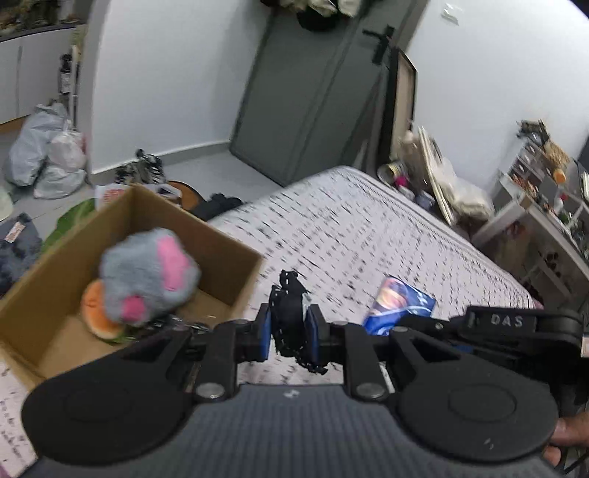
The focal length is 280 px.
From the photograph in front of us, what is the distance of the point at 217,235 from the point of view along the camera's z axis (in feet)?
0.80

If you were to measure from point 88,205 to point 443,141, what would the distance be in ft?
5.05

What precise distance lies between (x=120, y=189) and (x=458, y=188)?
4.214 ft

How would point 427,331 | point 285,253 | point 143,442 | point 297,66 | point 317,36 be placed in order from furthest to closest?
1. point 297,66
2. point 317,36
3. point 285,253
4. point 427,331
5. point 143,442

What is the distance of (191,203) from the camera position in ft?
3.76

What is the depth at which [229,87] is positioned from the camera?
4.387ft

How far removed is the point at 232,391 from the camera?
61 mm

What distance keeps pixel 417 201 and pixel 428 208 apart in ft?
0.15

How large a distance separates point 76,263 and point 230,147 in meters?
1.64

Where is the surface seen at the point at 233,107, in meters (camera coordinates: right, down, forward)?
(-0.343, -0.826, 1.470)

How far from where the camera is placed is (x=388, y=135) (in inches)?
32.46

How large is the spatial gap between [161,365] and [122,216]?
0.23 m

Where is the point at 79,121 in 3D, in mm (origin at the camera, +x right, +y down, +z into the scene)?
(-960, -562, 870)

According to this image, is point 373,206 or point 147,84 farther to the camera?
point 147,84

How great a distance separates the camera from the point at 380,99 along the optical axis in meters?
0.77

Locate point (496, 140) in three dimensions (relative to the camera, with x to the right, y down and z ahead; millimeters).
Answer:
(871, -446, 863)

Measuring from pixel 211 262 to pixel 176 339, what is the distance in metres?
0.18

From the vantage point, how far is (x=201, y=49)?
3.314 ft

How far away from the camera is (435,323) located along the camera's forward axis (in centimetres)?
17.1

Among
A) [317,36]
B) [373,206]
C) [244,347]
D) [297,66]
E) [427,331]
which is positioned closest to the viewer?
[244,347]

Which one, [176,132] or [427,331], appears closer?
[427,331]

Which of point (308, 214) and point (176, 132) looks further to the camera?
point (176, 132)

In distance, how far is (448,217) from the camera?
0.80 metres
